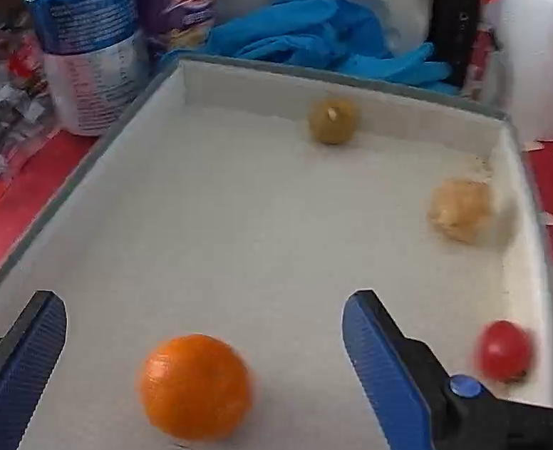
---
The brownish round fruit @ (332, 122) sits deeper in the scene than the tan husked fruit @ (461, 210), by 5 centimetres.
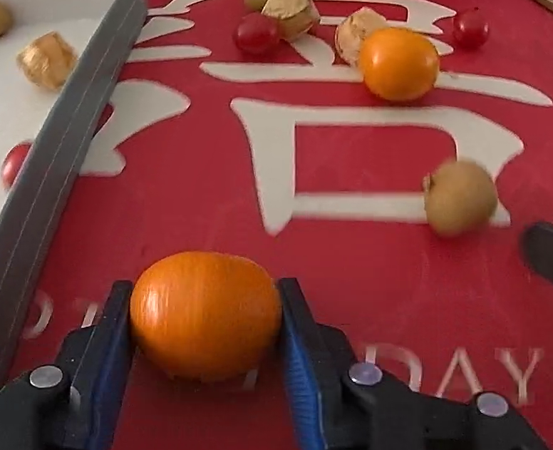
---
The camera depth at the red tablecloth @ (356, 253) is 14 centimetres.
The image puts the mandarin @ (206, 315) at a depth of 9 centimetres.
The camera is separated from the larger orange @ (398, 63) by 17 centimetres.
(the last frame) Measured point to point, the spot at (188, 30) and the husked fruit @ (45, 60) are 8 centimetres apart.
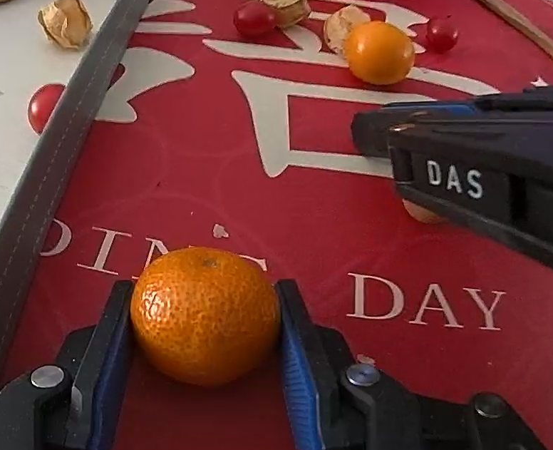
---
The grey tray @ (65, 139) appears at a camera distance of 14 centimetres.
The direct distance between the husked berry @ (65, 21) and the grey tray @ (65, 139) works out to 9 centimetres.
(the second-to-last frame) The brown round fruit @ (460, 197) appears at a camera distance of 13 centimetres.
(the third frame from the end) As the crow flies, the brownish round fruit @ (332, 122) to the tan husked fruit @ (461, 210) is 9 centimetres.
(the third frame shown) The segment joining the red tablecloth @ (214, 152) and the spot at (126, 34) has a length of 9 centimetres.
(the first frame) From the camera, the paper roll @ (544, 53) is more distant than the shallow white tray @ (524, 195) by 4 centimetres.
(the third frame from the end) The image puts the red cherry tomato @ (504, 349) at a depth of 15 centimetres.
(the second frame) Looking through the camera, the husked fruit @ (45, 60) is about 17 centimetres away.
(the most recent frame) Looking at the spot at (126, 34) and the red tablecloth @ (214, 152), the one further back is the spot at (126, 34).
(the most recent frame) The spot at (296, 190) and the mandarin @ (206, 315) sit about 8 centimetres from each other.
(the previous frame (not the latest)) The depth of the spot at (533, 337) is 13 centimetres.
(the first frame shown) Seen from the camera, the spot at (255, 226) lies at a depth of 21 centimetres.
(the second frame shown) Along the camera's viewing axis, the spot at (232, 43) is 21 centimetres out.
